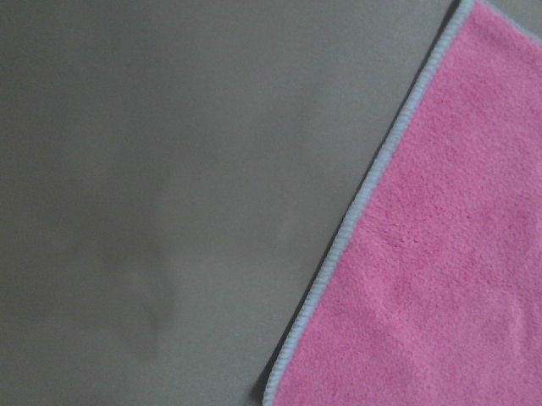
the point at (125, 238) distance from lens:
17.3 centimeters
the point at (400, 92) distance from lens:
19.5 centimeters
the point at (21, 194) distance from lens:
16.2 centimeters
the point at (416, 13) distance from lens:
19.2 centimeters
